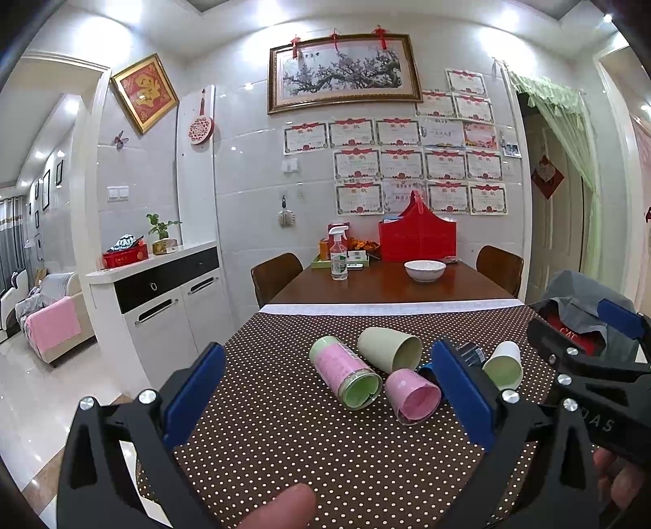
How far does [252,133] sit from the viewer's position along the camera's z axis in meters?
1.430

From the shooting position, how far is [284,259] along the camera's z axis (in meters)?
1.244

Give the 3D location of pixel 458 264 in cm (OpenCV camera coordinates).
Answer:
(65.8, -3.8, 112.8)

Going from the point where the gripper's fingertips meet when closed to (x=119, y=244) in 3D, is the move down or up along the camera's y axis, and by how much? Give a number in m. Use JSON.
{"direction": "up", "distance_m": 0.178}

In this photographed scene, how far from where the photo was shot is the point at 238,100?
137.4 cm

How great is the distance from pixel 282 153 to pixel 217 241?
75.2cm

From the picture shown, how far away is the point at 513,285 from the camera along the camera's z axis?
2.831 ft

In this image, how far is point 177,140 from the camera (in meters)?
1.481

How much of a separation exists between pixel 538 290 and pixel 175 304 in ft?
10.106

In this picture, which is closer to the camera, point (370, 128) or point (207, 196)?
point (370, 128)

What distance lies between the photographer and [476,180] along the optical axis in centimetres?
126.8

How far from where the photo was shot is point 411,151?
1304 millimetres

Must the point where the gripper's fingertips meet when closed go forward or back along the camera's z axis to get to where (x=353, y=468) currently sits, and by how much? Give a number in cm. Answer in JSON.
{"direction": "forward", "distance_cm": 10.2}

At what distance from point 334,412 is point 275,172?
145.8 cm

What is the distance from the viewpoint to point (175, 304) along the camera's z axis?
1.200m

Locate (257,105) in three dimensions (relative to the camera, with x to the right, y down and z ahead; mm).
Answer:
(-468, -1125, 1370)

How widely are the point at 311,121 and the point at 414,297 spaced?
1.230 meters

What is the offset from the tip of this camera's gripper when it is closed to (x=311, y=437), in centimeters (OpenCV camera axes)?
(-2.1, 19.3, 15.9)

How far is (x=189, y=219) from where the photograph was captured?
1.632 metres

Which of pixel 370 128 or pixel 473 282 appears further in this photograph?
pixel 370 128

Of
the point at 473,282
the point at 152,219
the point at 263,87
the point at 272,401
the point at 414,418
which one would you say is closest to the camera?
the point at 414,418

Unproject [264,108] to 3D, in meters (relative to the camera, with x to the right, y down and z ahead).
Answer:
(-0.415, -1.087, 1.370)

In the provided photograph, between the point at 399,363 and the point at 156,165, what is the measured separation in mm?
1864

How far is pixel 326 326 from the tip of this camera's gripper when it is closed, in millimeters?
511

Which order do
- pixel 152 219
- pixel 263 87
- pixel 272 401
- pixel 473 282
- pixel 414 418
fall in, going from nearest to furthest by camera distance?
pixel 414 418 < pixel 272 401 < pixel 473 282 < pixel 152 219 < pixel 263 87

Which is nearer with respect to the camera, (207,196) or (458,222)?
(458,222)

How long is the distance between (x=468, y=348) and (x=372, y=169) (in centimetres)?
126.2
